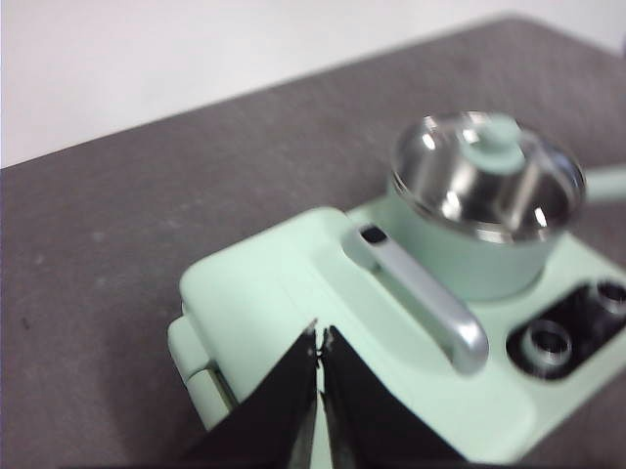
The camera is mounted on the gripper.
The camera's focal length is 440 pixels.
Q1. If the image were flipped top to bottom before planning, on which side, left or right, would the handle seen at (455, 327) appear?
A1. right

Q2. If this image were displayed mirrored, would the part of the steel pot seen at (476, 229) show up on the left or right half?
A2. left

